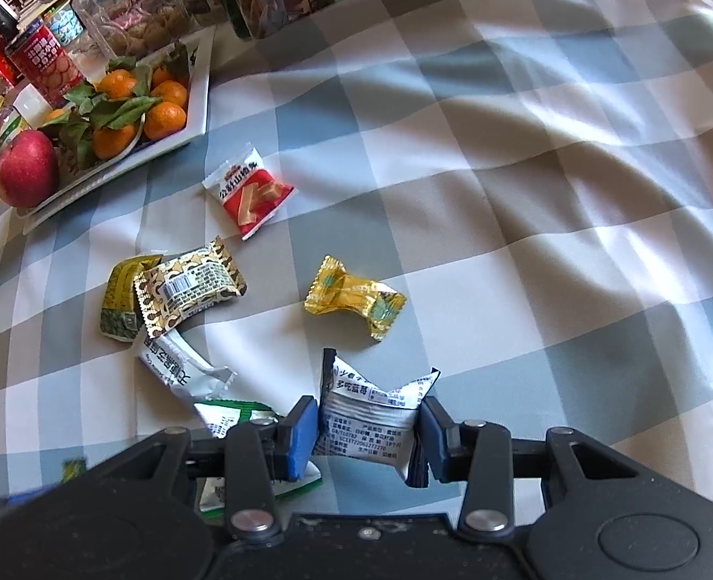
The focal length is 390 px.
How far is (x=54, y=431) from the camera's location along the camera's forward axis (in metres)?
0.24

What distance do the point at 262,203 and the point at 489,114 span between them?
174mm

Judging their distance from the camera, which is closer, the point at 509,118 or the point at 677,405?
the point at 677,405

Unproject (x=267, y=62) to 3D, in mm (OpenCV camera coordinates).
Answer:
(-90, -224, 342)

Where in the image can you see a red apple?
[25, 168]

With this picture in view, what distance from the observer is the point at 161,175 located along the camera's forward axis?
1.038 feet

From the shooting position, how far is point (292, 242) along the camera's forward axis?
0.852 ft

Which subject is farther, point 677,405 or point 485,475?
point 677,405

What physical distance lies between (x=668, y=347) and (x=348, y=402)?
0.18m

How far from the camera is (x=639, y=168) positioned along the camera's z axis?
0.22m

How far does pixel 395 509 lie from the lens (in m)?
0.18

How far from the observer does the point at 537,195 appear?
0.776 feet

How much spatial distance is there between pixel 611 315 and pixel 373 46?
291mm

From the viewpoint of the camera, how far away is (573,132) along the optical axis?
24.1cm

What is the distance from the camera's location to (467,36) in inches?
11.24

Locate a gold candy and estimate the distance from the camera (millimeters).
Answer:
(354, 297), 217 millimeters

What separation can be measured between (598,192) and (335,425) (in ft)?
0.73

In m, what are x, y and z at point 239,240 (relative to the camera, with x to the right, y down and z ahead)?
(-0.081, -0.034, 0.269)

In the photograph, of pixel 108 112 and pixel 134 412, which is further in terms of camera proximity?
pixel 108 112

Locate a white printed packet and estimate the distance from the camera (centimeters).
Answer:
[372, 417], 13.5 centimeters
